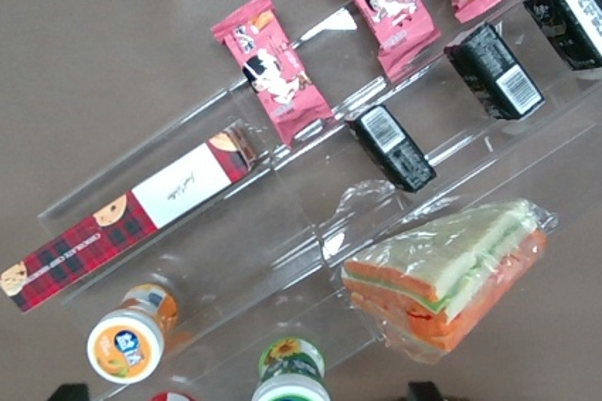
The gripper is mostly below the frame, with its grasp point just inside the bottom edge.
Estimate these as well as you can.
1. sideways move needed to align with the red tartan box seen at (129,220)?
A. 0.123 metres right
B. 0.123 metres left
B
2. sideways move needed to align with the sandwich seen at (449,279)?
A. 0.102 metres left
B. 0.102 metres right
B
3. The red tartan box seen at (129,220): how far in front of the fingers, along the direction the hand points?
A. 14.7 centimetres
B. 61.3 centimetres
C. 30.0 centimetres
C
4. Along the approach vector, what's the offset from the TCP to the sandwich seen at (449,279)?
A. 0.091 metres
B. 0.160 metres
B
